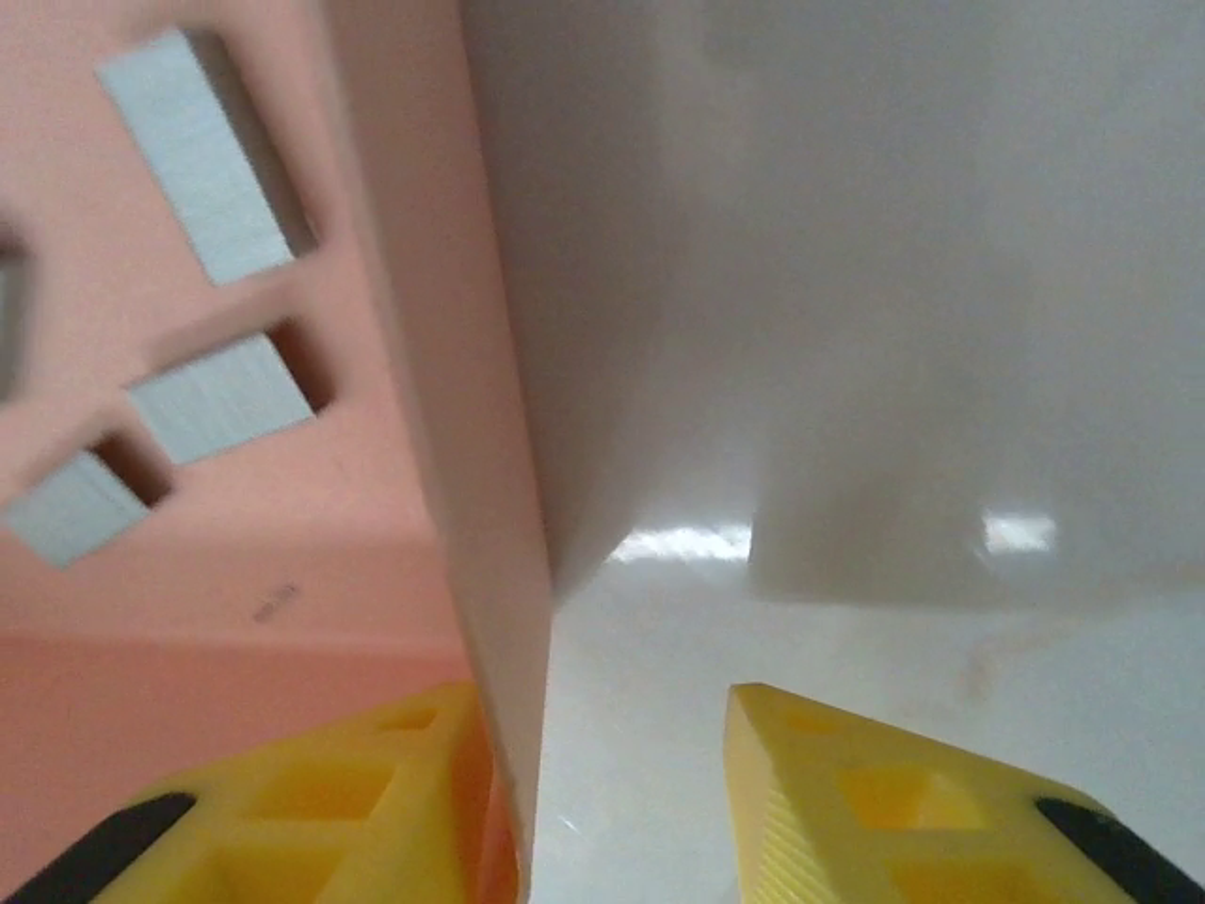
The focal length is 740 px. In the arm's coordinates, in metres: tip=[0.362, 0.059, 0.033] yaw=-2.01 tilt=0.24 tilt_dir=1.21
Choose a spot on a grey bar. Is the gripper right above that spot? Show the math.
Grey bar: at (181, 98)
Going straight down, the gripper lands at: (638, 625)
Gap right in the image ≈ -0.048 m
Gap up in the image ≈ 0.070 m
Image right, in the arm's axes = (cos(yaw), sin(yaw)) = (cos(-2.01), sin(-2.01)) = (-0.425, -0.905)
Image up, in the arm's axes = (-sin(yaw), cos(yaw)) = (0.905, -0.425)
Move = gap right × image right + gap up × image up = -0.048 × (-0.425, -0.905) + 0.070 × (0.905, -0.425) = (0.084, 0.014) m
Goal = tip + move = (0.362, 0.059) + (0.084, 0.014) = (0.446, 0.073) m
Distance to move = √(0.084² + 0.014²) = 0.085 m
Lined up (within 0.02 m)? 0.085 ≥ 0.02, so no
